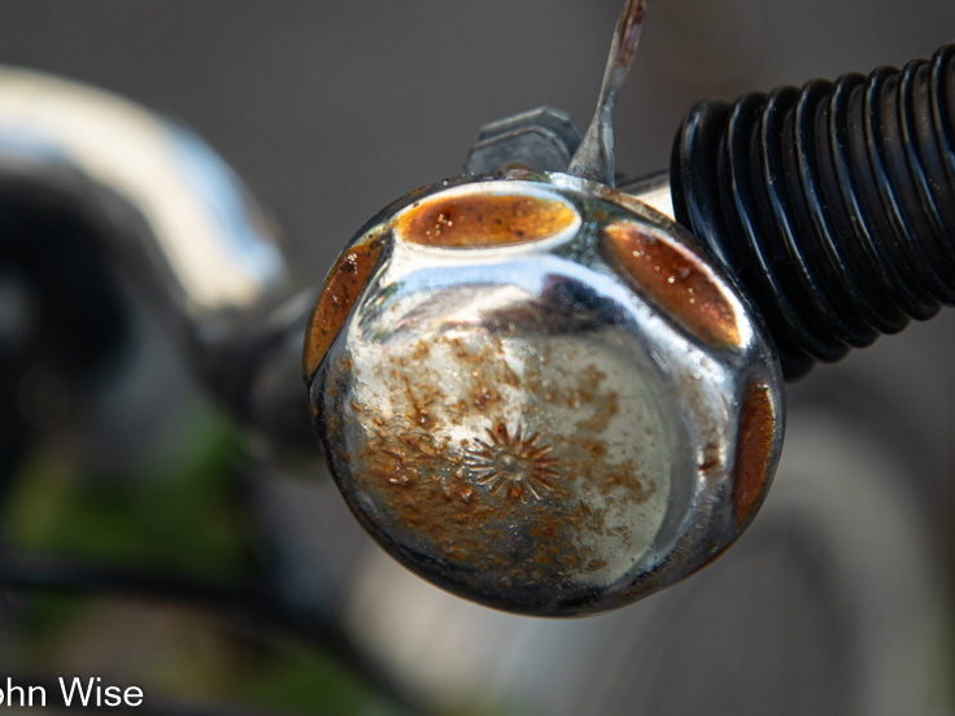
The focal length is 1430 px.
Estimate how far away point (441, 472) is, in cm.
16.6
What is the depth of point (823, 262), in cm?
17.7
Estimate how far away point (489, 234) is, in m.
0.165
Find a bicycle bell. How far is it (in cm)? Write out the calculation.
Position in the image: (543, 383)
Edges: (413, 196), (677, 580)
Apparent size = √((677 - 413)² + (580 - 196)²) = 466 px
Real size ≈ 5.4 cm
Distance = focal length · real size / apparent size = 1430 · 5.4 / 466 = 16.6 cm
